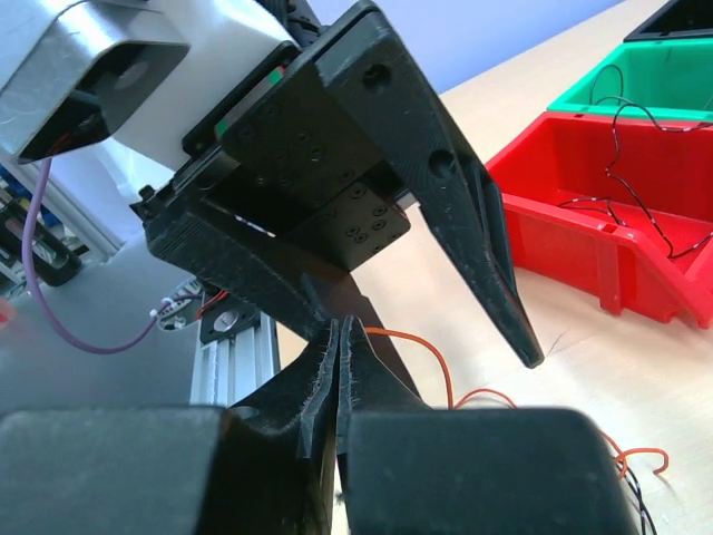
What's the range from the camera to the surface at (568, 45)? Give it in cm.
About 63.7 cm from the camera.
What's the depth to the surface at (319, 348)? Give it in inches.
Looks like 4.4 in.
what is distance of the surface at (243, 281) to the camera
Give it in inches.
It's about 5.9 in away.
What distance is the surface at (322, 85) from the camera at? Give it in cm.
13.0 cm, roughly.
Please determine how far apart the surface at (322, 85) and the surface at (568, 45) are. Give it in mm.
roughly 659 mm
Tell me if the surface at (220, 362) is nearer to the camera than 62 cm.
yes
